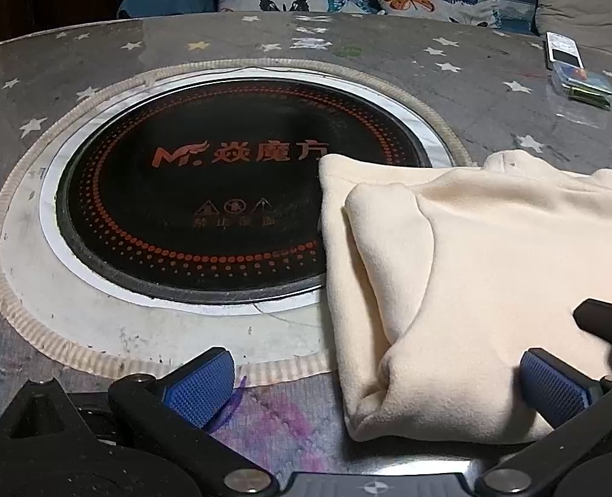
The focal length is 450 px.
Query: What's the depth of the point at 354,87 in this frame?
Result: around 356 mm
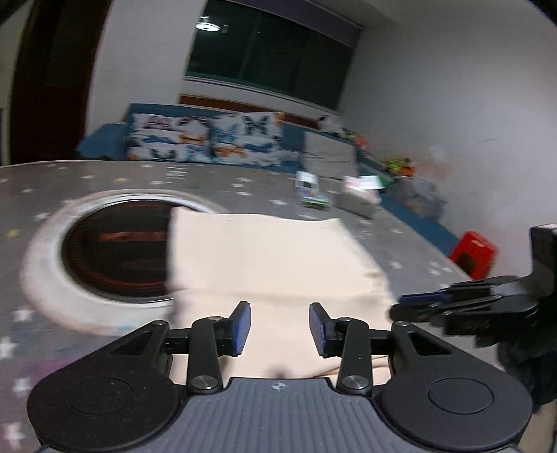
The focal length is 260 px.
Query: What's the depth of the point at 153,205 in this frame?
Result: around 386 mm
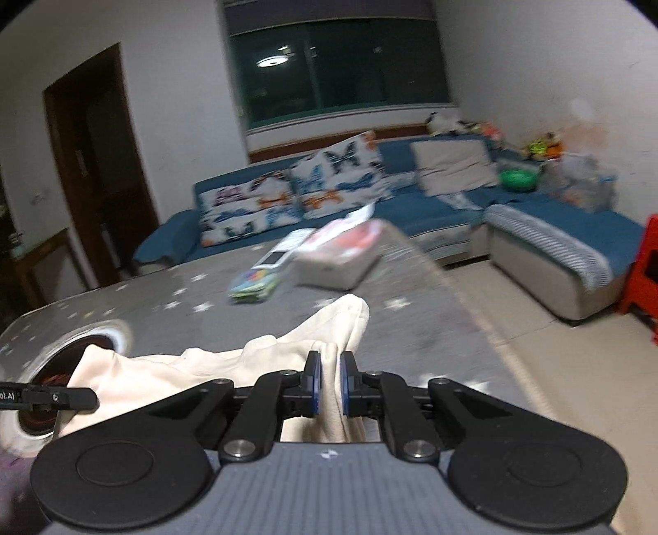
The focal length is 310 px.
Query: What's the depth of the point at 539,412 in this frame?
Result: around 186 mm
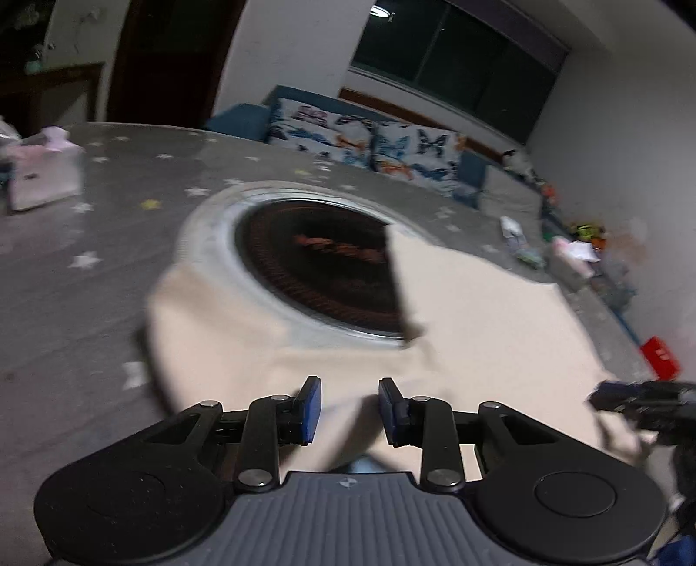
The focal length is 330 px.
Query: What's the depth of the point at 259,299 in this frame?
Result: around 229 mm
